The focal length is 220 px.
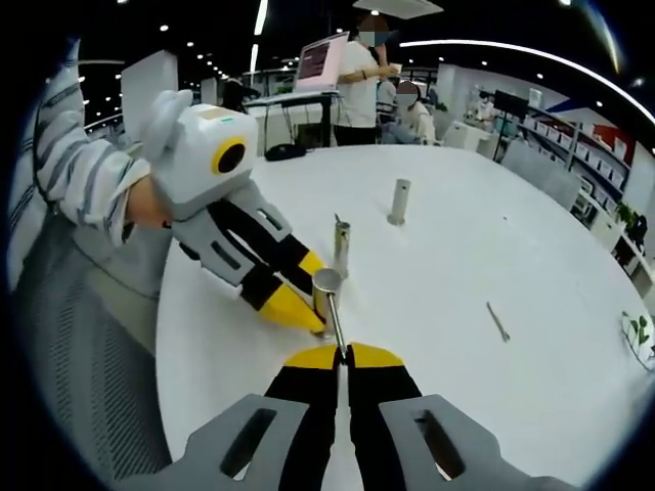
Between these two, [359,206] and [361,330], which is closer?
[361,330]

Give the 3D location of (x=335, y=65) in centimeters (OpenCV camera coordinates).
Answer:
(-1.2, -61.2, 53.0)

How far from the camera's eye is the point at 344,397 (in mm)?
134

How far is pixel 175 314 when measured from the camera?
17.3 cm

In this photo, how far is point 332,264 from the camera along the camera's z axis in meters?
0.241

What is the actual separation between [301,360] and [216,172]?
0.348 feet

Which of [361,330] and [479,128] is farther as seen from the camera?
[479,128]

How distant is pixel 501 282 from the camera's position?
222 mm

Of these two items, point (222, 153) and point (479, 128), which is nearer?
point (222, 153)

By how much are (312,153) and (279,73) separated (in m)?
5.535

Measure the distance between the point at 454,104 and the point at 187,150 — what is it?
5757mm

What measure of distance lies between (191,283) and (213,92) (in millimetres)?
5969

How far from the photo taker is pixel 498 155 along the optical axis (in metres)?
2.720

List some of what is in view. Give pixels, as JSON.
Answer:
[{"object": "cotter pin", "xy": [334, 324]}]

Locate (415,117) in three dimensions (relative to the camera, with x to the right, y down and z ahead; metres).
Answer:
(0.766, -1.334, 1.792)

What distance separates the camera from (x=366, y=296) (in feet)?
0.686

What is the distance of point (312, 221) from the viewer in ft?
0.992

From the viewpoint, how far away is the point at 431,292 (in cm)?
21.4
